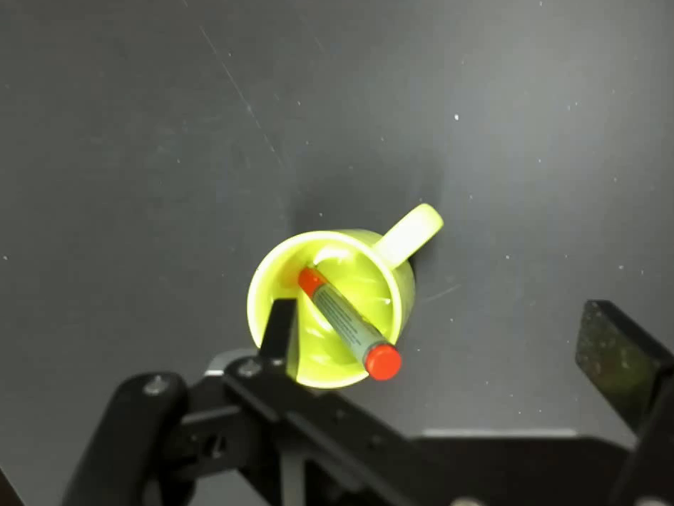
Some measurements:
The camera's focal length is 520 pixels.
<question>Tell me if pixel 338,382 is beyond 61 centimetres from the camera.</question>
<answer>nope</answer>
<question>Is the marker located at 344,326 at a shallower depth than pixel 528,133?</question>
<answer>yep</answer>
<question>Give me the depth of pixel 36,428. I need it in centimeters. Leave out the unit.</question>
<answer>45.8</answer>
